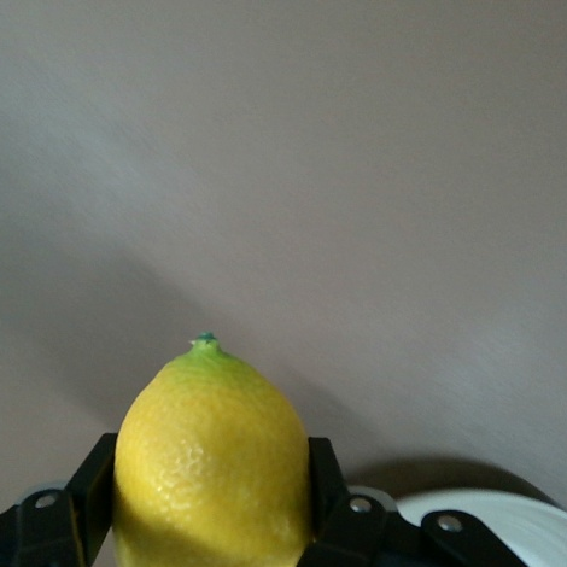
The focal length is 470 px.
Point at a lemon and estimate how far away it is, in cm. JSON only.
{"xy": [212, 465], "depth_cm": 12.7}
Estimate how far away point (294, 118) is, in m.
0.239
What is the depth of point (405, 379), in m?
0.240
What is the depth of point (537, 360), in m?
0.237
